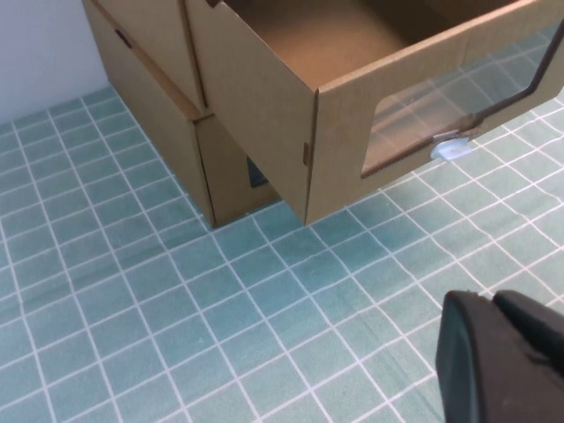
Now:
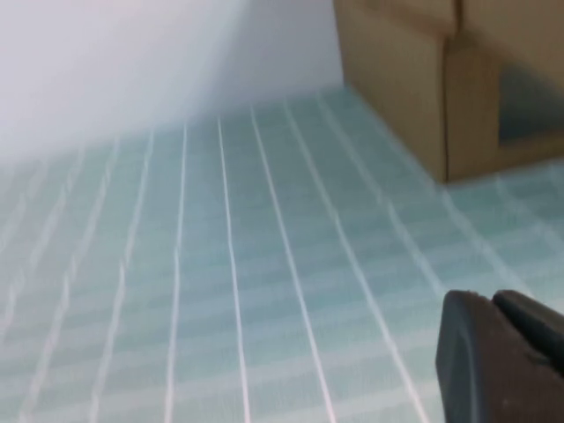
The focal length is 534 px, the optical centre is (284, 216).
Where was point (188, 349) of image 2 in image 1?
out of view
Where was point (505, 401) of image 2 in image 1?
on the gripper
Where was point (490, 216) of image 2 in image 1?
[250, 261]
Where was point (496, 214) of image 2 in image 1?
[255, 258]
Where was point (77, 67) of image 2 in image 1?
out of view
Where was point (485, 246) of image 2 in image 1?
[248, 293]
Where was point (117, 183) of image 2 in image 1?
out of view
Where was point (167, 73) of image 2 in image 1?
out of view
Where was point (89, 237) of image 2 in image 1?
out of view
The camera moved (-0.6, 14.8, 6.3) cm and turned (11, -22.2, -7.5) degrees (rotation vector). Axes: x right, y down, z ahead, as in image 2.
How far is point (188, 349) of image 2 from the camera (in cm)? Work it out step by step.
In image 1: out of view, so can't triangulate
Depth: about 36.1 cm
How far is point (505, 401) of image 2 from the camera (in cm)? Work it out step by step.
In image 1: it moves with the camera, so can't triangulate
Depth: about 7.6 cm
